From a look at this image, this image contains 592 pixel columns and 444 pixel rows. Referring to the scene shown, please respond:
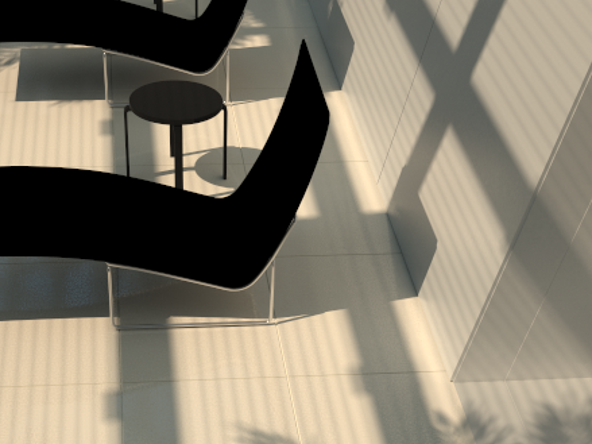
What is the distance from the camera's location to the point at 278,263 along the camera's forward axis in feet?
22.1

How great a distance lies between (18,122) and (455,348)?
3.71m

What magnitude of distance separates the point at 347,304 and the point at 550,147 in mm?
1561

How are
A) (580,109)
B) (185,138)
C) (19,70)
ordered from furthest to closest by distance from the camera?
(19,70)
(185,138)
(580,109)

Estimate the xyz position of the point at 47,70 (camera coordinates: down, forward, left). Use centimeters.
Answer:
(-105, 889, 179)

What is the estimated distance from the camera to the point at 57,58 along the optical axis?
908 cm

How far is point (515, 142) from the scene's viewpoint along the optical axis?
5682mm

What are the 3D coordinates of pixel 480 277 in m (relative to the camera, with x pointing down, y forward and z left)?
(0.27, 5.75, -0.88)

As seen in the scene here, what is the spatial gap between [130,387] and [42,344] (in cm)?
58

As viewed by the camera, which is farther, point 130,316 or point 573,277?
point 130,316

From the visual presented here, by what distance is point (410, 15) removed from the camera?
24.9ft

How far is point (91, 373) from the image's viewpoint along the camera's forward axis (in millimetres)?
5765

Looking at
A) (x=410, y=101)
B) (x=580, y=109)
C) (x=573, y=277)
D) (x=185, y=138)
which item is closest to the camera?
(x=580, y=109)

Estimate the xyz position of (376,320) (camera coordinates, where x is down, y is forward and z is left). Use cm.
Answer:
(52, 630, -43)

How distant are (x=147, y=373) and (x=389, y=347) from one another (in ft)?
4.11

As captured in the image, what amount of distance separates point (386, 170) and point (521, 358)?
198cm

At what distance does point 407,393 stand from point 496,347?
0.48 m

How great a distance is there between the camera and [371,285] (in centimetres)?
660

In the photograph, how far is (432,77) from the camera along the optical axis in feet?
22.9

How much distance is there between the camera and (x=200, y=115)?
7.14 m

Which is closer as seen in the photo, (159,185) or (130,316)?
(130,316)

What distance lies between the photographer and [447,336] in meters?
6.00
